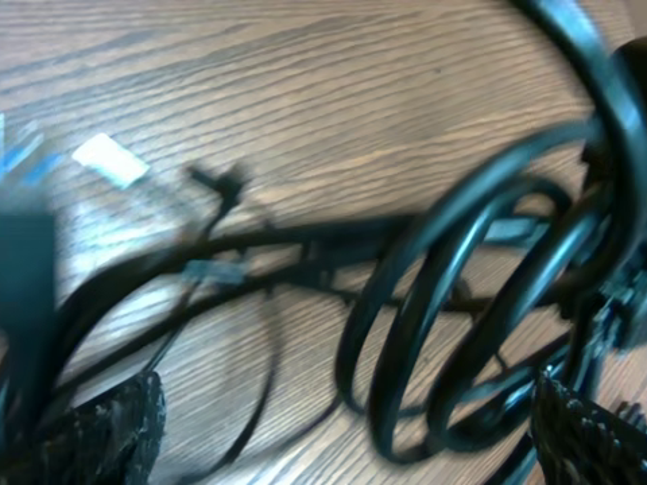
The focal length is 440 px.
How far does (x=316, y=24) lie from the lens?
359 millimetres

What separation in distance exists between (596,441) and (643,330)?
1.32 inches

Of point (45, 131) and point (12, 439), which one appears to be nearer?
point (12, 439)

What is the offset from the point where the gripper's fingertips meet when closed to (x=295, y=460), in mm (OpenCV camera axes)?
(-24, 111, 197)

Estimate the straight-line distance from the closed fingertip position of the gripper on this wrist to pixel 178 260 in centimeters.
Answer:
20.7

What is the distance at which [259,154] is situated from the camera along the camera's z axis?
316 mm

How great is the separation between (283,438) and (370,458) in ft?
0.237

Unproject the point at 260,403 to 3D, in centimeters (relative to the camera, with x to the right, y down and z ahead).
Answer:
(-4.0, 10.5, 28.8)

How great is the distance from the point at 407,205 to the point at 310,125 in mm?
106

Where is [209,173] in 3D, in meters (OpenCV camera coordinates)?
(-0.075, -0.046, 0.296)

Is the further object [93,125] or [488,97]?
[488,97]

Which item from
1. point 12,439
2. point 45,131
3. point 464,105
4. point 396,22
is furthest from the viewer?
point 464,105

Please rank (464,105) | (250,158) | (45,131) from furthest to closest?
1. (464,105)
2. (250,158)
3. (45,131)

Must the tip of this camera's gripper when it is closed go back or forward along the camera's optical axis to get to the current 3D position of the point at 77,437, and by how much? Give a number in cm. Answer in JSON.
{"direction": "back", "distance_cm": 2.6}

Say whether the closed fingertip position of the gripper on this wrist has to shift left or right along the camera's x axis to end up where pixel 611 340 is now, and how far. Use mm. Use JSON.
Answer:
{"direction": "right", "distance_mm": 55}

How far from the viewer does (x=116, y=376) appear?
0.824 ft

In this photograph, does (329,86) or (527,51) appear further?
(527,51)

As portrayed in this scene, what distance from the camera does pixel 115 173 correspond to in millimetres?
269

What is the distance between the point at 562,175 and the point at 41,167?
19.89 inches

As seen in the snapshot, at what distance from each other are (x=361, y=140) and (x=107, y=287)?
21.7cm

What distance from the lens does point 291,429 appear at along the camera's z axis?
294 millimetres

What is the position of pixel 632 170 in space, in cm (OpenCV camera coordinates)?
(6.6, -1.5, 8.8)

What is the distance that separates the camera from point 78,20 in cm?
27.2

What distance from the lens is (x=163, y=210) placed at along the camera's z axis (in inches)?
10.95

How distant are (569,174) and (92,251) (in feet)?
1.655

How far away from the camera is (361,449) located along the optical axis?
0.316 metres

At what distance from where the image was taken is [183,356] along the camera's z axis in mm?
270
